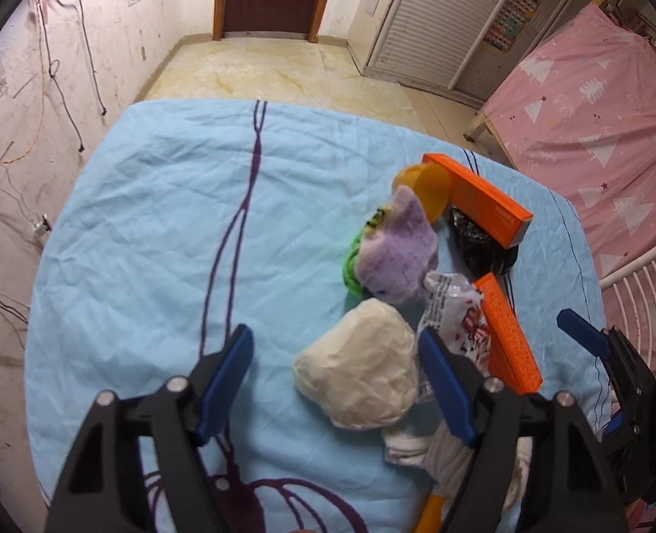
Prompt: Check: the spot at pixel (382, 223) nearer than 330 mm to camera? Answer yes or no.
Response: yes

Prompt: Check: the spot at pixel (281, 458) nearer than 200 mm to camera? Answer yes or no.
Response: yes

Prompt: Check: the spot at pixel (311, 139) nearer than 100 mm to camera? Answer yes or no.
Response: no

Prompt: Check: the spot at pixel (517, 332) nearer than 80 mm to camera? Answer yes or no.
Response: no

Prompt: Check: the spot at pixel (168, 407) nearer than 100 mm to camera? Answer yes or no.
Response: yes

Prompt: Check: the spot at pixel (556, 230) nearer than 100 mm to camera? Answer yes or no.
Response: no

